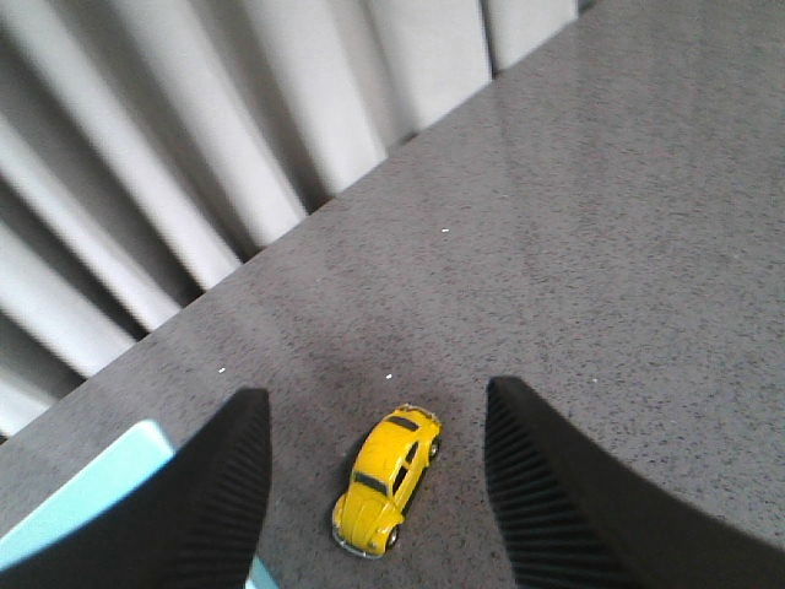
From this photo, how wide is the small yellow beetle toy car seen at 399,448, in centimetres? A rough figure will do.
5
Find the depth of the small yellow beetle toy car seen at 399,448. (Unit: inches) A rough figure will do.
18
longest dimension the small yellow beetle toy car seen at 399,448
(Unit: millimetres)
116
